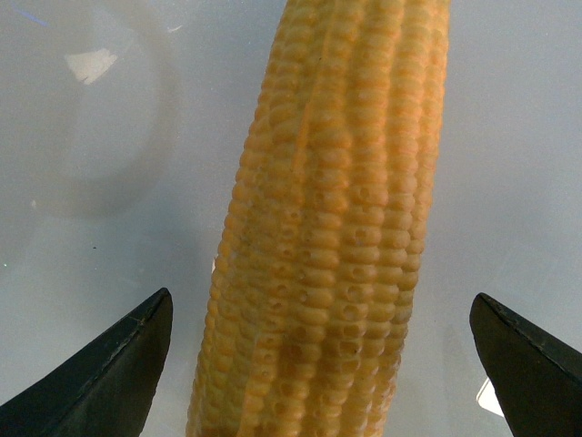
Is the corn seen at (316, 273) less than 5 centimetres from where the fingers end? Reply YES or NO. Answer: YES
